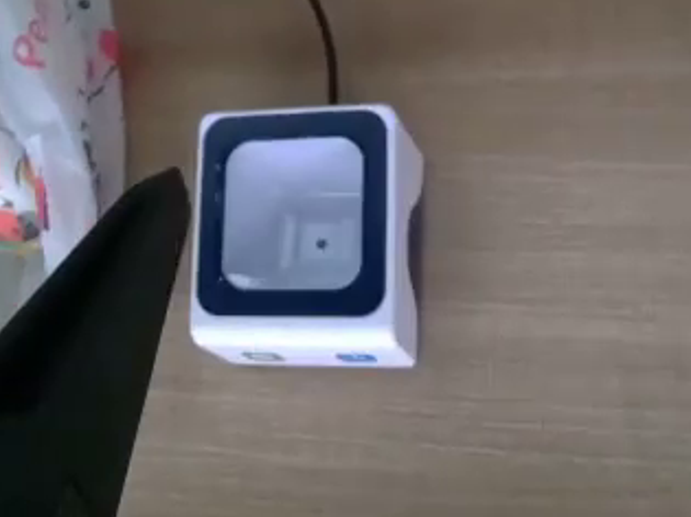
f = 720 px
1. How far away does point x=422, y=79 sit from the point where this was shot? Give it in centimetres.
Close to 38.4cm.
2. Camera distance of point x=12, y=180? Give it in centimetres.
Roughly 35.9cm from the viewpoint.
3. Find the distance between point x=422, y=79 and point x=349, y=419. Give it in centimetres.
Somewhere around 18.3cm.
